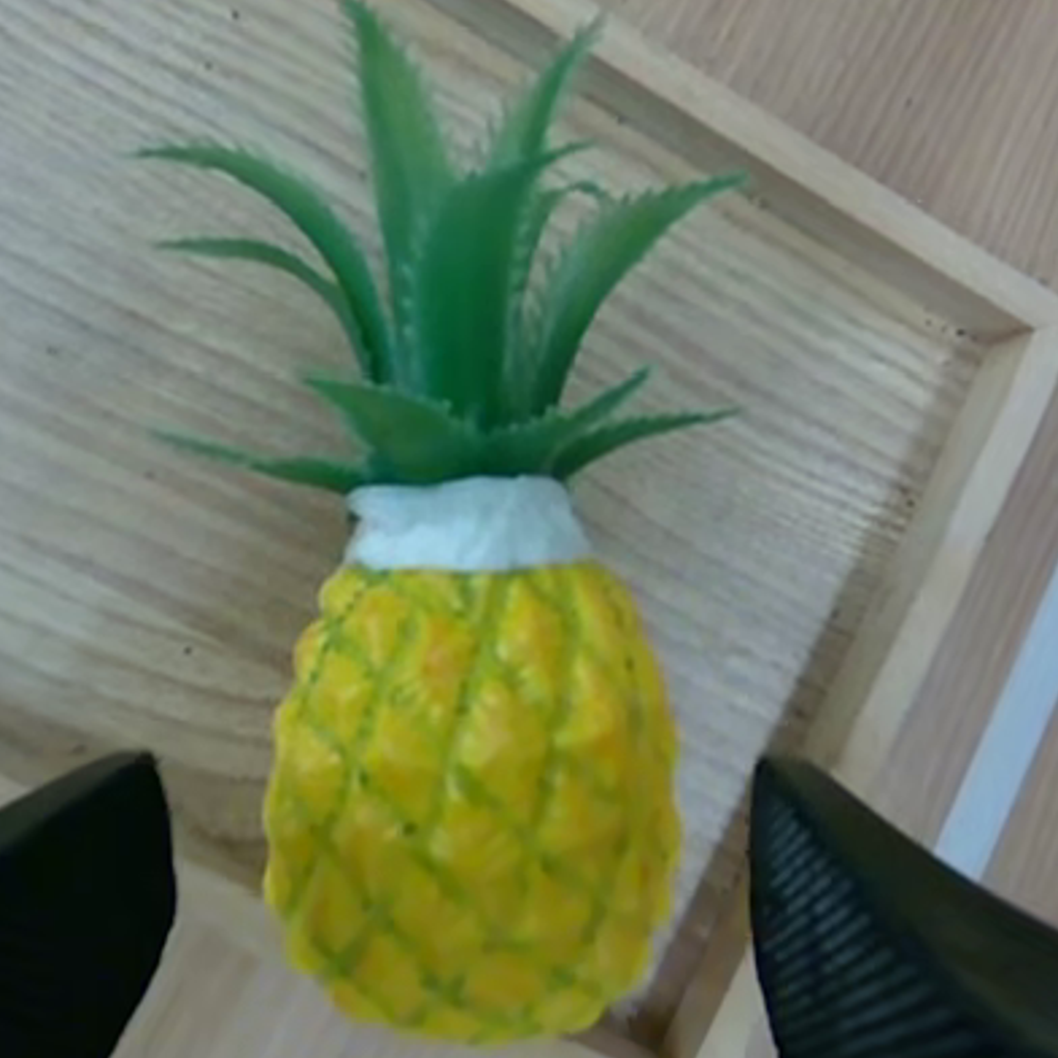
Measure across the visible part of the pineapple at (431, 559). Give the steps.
Actual span ≈ 11.5 cm
Edge pixels: (426, 1034), (437, 119)
Apparent span = √((437 - 426)² + (1034 - 119)²) = 915 px
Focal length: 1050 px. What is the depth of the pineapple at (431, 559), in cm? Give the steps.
Distance = focal length · actual span / apparent span = 1050 · 11.5 / 915 = 13.2 cm
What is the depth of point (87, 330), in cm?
17.0
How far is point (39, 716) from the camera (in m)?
0.167
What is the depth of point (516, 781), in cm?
12.3
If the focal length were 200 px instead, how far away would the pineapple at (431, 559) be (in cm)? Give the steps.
Distance = focal length · actual span / apparent span = 200 · 11.5 / 915 = 2.5 cm
